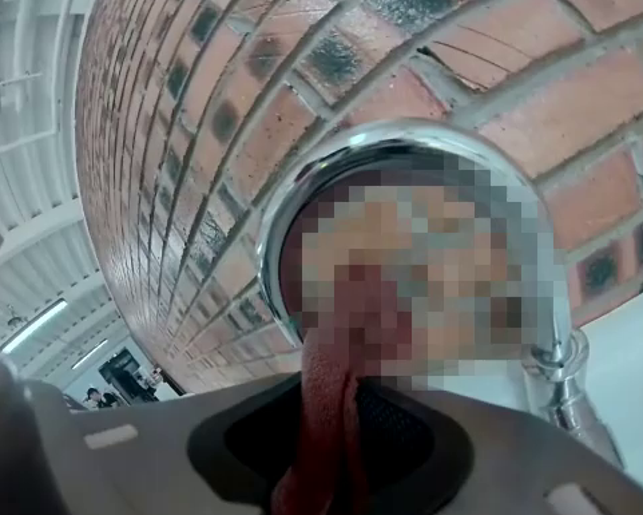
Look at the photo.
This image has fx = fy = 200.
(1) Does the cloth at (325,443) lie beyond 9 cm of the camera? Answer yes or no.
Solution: no
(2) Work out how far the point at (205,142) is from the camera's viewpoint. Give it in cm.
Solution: ~20.5 cm
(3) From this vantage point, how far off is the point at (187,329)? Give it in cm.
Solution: ~55.2 cm
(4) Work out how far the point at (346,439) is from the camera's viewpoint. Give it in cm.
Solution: ~5.9 cm
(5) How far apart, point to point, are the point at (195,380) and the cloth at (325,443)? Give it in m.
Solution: ~1.507 m
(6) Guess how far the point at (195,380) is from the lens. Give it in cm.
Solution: ~108.3 cm
